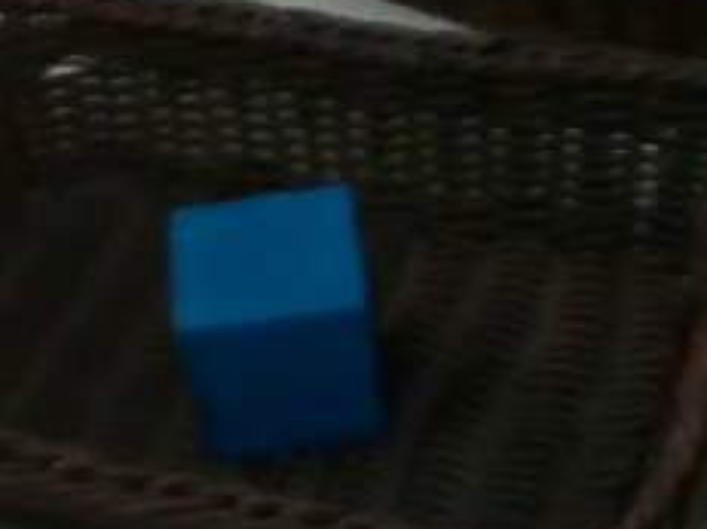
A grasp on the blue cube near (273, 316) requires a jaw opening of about 4.9 centimeters.
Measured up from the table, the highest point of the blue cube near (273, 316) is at 6.4 centimeters.
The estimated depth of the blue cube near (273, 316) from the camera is 47.8 centimeters.
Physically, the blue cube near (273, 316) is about 7.0 centimeters in length.
